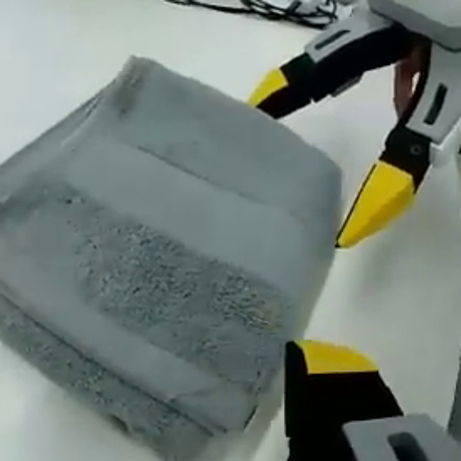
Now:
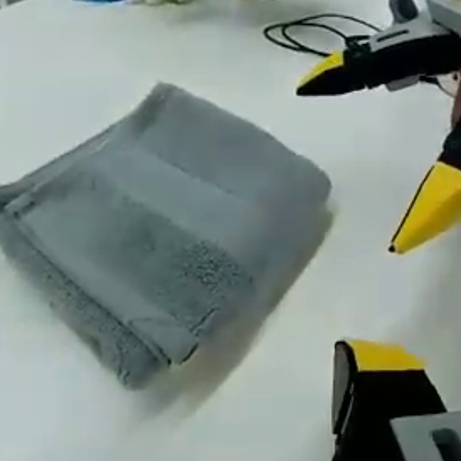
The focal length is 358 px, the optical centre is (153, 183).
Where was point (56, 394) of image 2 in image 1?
out of view
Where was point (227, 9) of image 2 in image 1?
out of view
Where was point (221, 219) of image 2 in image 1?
[58, 149]
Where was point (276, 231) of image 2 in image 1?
[119, 159]
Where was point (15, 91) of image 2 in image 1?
out of view
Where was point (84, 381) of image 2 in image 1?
out of view
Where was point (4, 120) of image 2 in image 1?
out of view
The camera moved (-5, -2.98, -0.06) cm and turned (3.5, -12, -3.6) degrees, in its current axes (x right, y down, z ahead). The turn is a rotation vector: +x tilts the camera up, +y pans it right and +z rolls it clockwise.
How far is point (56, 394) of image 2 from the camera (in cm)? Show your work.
Same point in image 1: out of view, so can't triangulate
Estimated depth ≈ 16.9 cm
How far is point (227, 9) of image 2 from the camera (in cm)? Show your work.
Same point in image 1: out of view, so can't triangulate
Estimated depth ≈ 66.0 cm
